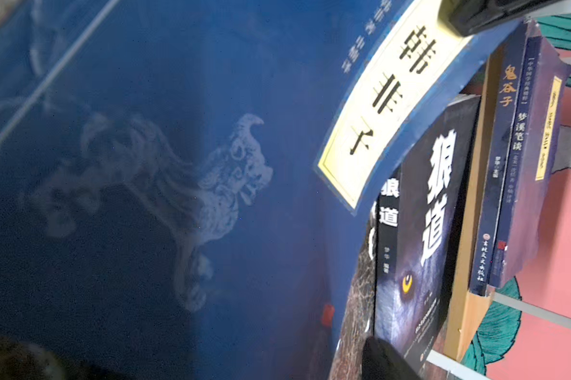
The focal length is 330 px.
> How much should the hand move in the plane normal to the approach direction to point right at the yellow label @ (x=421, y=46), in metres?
right 0.070 metres, then up 0.071 metres
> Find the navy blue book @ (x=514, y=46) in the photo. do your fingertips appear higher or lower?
lower
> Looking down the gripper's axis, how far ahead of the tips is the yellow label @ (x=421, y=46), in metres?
~0.081 metres
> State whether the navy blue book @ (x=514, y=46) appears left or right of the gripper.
right
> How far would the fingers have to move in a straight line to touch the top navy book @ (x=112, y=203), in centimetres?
~5.8 centimetres
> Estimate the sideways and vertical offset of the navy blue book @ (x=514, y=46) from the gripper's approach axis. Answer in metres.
right 0.198 metres, then up 0.057 metres
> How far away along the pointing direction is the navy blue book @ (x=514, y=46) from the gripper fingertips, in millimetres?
~196 millimetres
